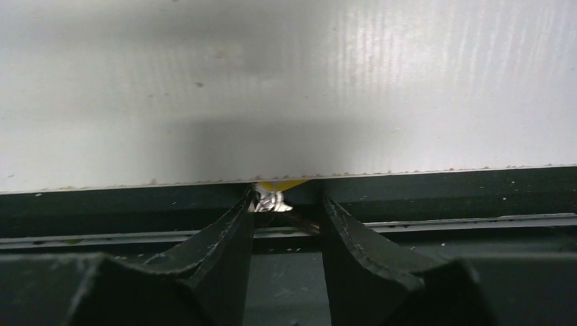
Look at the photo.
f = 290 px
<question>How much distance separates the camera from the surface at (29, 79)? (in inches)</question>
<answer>4.4in</answer>
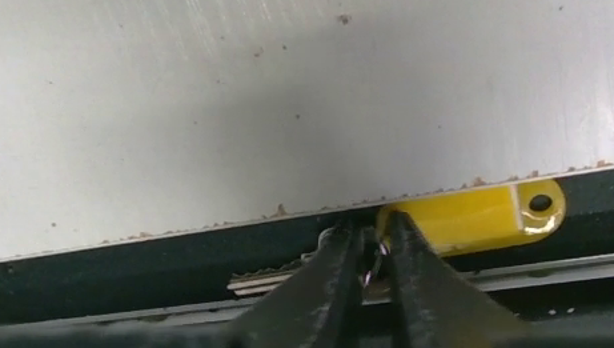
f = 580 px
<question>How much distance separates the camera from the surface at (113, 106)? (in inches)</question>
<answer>5.2in</answer>
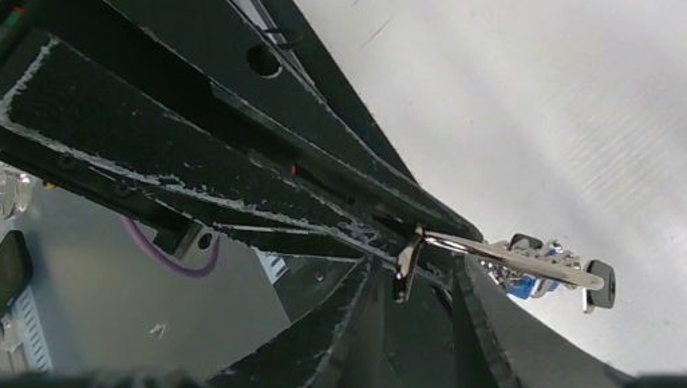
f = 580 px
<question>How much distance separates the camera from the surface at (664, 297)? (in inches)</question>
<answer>12.5in</answer>
